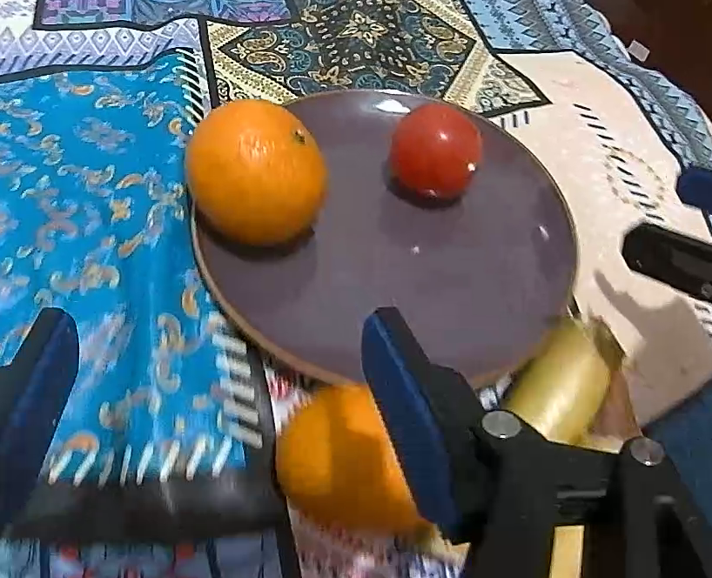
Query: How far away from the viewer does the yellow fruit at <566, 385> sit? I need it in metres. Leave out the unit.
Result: 0.199
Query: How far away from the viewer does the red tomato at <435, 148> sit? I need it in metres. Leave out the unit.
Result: 0.261
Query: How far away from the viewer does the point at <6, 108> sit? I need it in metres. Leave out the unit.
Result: 0.259
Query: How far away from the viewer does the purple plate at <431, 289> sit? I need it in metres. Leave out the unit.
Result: 0.257
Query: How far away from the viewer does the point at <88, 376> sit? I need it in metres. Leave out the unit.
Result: 0.203
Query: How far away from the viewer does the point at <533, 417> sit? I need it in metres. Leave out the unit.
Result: 0.196
